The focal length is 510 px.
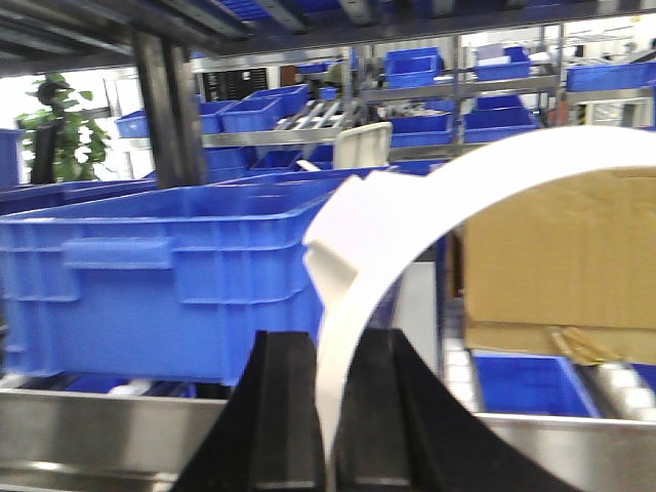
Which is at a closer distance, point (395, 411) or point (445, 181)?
point (395, 411)

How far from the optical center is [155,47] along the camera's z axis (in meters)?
0.95

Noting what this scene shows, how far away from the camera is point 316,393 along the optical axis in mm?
88

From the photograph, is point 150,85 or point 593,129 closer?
point 593,129

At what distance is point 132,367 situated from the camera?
1.665 feet

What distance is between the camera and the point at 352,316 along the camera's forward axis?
10.0 cm

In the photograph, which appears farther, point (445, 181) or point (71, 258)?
point (71, 258)

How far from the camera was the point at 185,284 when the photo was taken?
46.5 centimetres

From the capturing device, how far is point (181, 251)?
44.4 cm

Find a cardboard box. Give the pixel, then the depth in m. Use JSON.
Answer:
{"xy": [558, 257], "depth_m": 0.505}

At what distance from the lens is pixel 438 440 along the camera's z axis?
0.07 metres

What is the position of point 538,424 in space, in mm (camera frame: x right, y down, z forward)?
(162, 151, 393)

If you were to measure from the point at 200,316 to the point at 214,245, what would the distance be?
74mm

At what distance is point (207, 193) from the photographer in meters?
0.82

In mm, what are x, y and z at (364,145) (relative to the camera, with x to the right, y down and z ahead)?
(193, -460, 2726)

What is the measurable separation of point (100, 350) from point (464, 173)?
48.2 cm

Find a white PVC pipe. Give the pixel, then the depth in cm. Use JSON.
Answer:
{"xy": [493, 165], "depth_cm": 10.3}

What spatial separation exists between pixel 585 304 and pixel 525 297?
0.187 ft

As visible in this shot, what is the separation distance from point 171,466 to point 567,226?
1.467ft
